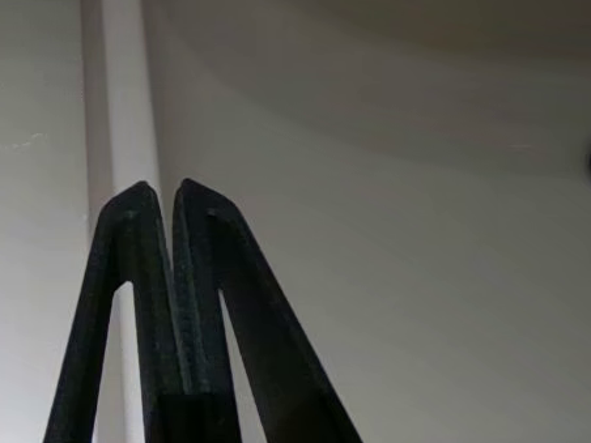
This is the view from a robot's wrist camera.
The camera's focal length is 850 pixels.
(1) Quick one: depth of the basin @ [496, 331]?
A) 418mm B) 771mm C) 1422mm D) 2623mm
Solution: A) 418mm
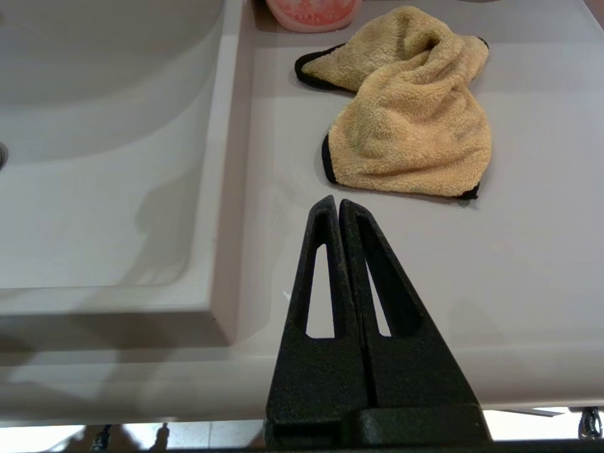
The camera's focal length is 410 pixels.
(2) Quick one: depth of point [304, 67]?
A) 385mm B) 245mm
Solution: A) 385mm
